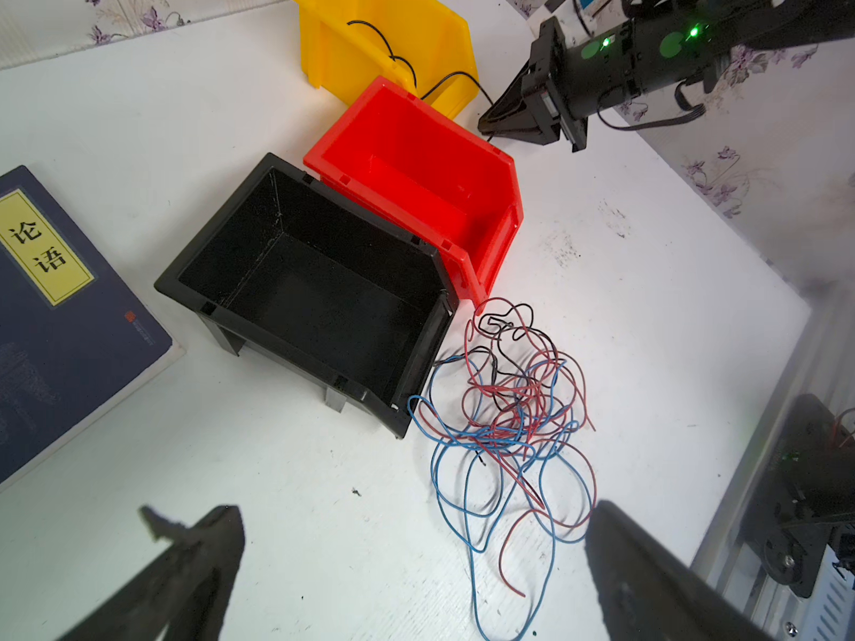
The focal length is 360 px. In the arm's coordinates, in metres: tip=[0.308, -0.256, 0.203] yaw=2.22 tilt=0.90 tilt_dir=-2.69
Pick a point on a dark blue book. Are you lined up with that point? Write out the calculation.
Dark blue book: at (35, 339)
Spot straight below the gripper: (353, 495)
Gap right in the picture: about -0.220 m
Gap up in the picture: about 0.093 m
Picture right, in the arm's axes = (cos(yaw), sin(yaw)) = (cos(2.22), sin(2.22)) = (-0.605, 0.797)
Picture up, in the arm's axes = (-sin(yaw), cos(yaw)) = (-0.797, -0.605)
Move = gap right * picture right + gap up * picture up = -0.220 * (-0.605, 0.797) + 0.093 * (-0.797, -0.605) = (0.059, -0.232) m
New position = tip + move = (0.308, -0.256) + (0.059, -0.232) = (0.367, -0.488) m
Distance to move = sqrt(0.059^2 + (-0.232)^2) = 0.239 m
Lined up (within 0.02 m)? 0.239 >= 0.02, so no
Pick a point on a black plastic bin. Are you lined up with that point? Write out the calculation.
Black plastic bin: at (302, 279)
Spot straight below the gripper: (353, 495)
Gap right in the picture: about -0.054 m
Gap up in the picture: about 0.160 m
Picture right, in the arm's axes = (cos(yaw), sin(yaw)) = (cos(2.22), sin(2.22)) = (-0.605, 0.797)
Picture up, in the arm's axes = (-sin(yaw), cos(yaw)) = (-0.797, -0.605)
Move = gap right * picture right + gap up * picture up = -0.054 * (-0.605, 0.797) + 0.160 * (-0.797, -0.605) = (-0.095, -0.140) m
New position = tip + move = (0.308, -0.256) + (-0.095, -0.140) = (0.213, -0.396) m
Distance to move = sqrt((-0.095)^2 + (-0.140)^2) = 0.169 m
Lined up (within 0.02 m)? 0.169 >= 0.02, so no
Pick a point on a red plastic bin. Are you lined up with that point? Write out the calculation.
Red plastic bin: at (395, 156)
Spot straight below the gripper: (353, 495)
Gap right in the picture: about 0.021 m
Gap up in the picture: about 0.291 m
Picture right, in the arm's axes = (cos(yaw), sin(yaw)) = (cos(2.22), sin(2.22)) = (-0.605, 0.797)
Picture up, in the arm's axes = (-sin(yaw), cos(yaw)) = (-0.797, -0.605)
Move = gap right * picture right + gap up * picture up = 0.021 * (-0.605, 0.797) + 0.291 * (-0.797, -0.605) = (-0.245, -0.159) m
New position = tip + move = (0.308, -0.256) + (-0.245, -0.159) = (0.063, -0.415) m
Distance to move = sqrt((-0.245)^2 + (-0.159)^2) = 0.292 m
Lined up (within 0.02 m)? 0.292 >= 0.02, so no
